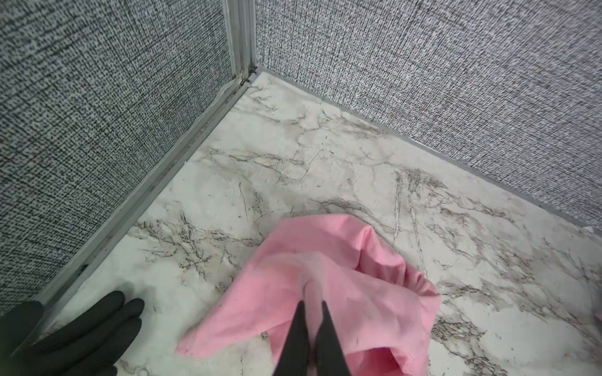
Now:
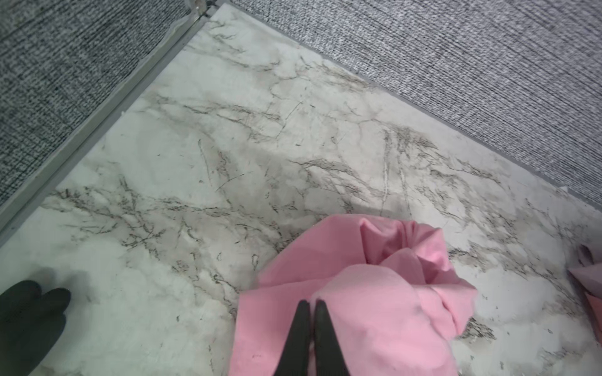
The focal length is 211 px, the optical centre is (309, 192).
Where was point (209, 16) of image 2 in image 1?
[250, 82]
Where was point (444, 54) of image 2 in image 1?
[450, 106]
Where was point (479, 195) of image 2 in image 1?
[491, 234]
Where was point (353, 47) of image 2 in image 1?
[368, 100]
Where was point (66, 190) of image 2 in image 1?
[144, 222]
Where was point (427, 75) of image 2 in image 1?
[436, 123]
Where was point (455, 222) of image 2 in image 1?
[466, 259]
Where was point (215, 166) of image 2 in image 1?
[251, 204]
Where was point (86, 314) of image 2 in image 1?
[152, 321]
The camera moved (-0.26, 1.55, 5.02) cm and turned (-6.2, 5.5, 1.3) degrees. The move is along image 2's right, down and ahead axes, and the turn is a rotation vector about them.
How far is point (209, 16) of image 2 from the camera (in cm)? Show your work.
In image 1: (250, 82)
Lens distortion: small, but non-square pixels can throw off triangulation
Depth by eye ≈ 34.0 cm
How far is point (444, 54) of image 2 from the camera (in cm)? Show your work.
In image 1: (450, 106)
Lens distortion: small, but non-square pixels can throw off triangulation
Depth by eye ≈ 35.5 cm
